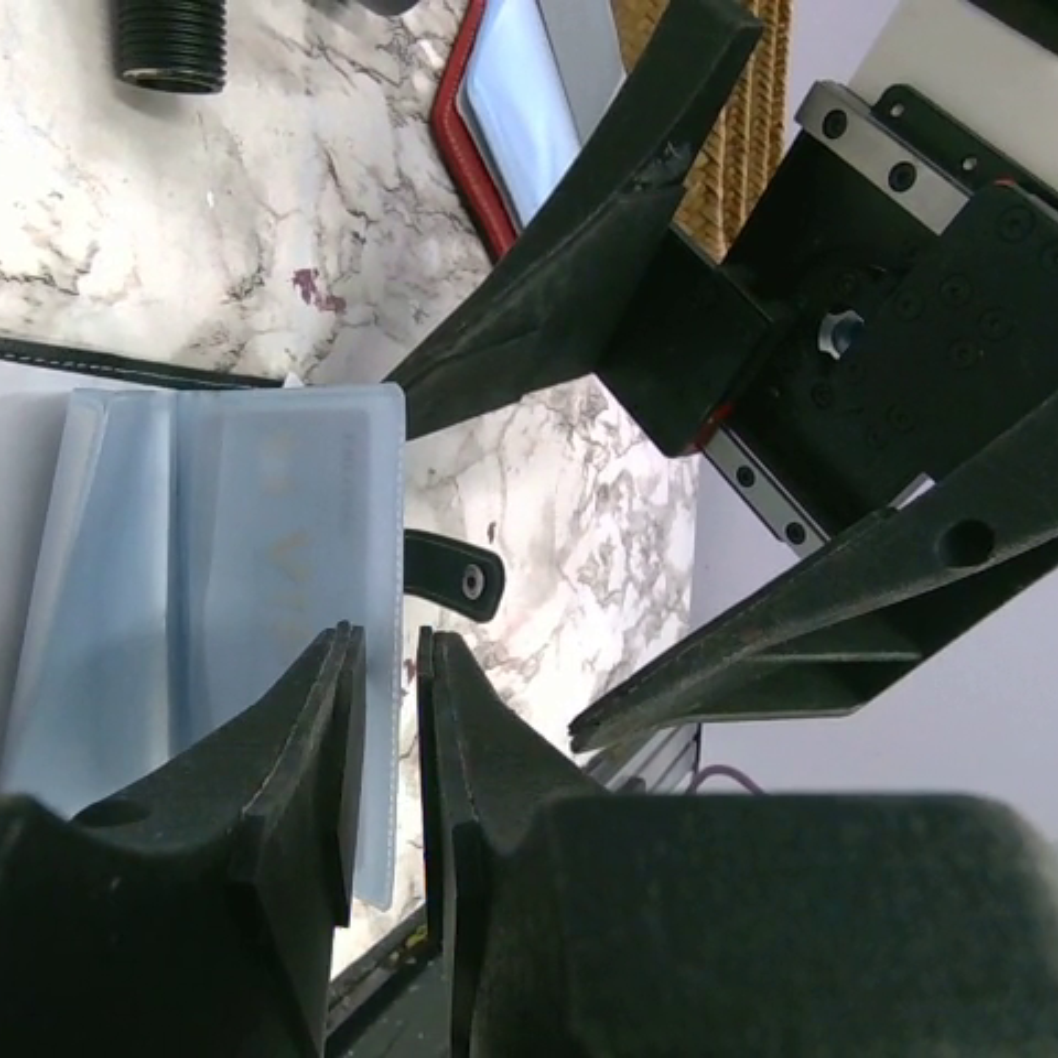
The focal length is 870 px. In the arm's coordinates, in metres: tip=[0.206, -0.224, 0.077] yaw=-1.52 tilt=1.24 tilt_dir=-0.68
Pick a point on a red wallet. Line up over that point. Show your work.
Red wallet: pixel (463, 164)
Spot straight below the gripper: (244, 632)
Offset right in the image ≈ 0.148 m
Offset up in the image ≈ 0.134 m
Image right, in the arm's axes = (cos(yaw), sin(yaw)) = (cos(-1.52), sin(-1.52)) = (0.051, -0.999)
Image up, in the arm's axes = (-sin(yaw), cos(yaw)) = (0.999, 0.051)
Move = offset right × image right + offset up × image up = 0.148 × (0.051, -0.999) + 0.134 × (0.999, 0.051) = (0.141, -0.141) m
Target = tip + move = (0.206, -0.224) + (0.141, -0.141) = (0.347, -0.365) m
Length of the move = √(0.141² + (-0.141)²) = 0.199 m
Already lined up (within 0.02 m)? 0.199 ≥ 0.02, so no
